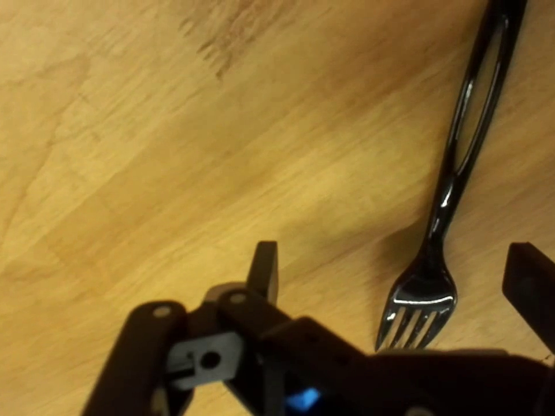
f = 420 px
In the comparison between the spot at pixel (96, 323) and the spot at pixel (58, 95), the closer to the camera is the spot at pixel (58, 95).
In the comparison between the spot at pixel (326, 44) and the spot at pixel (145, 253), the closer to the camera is the spot at pixel (326, 44).
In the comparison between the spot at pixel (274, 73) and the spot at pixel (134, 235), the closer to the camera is the spot at pixel (274, 73).
